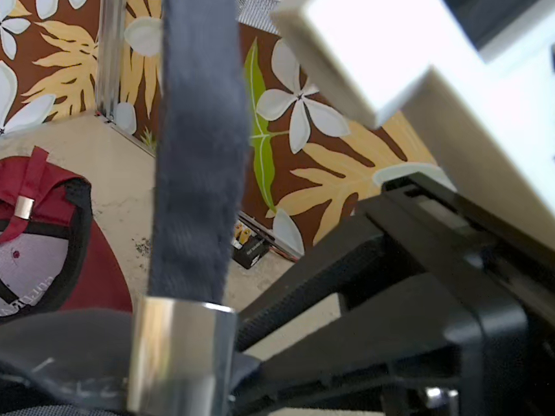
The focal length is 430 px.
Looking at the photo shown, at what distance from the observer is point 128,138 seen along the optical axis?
76.0 cm

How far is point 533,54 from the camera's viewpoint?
0.10 m

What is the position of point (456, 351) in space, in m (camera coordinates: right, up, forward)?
(0.040, -0.032, 0.114)

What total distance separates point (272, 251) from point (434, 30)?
0.56 metres

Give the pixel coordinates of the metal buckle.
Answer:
(180,365)

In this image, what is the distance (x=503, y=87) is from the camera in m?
0.10

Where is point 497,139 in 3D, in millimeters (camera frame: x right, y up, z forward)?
(44, 13, 108)

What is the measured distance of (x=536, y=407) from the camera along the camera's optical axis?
119mm

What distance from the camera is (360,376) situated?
4.81 inches

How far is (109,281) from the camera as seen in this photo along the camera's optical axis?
404mm

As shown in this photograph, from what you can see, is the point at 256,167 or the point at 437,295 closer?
the point at 437,295

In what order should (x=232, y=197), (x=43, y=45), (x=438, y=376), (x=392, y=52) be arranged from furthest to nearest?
(x=43, y=45) > (x=438, y=376) > (x=392, y=52) > (x=232, y=197)

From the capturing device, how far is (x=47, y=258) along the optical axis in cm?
42.5

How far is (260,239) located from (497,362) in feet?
1.71

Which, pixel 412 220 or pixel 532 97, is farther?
pixel 412 220

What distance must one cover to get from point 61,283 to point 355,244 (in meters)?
0.35

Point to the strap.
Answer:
[197, 95]

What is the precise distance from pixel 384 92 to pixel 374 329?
5.7cm

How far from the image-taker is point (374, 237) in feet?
0.48
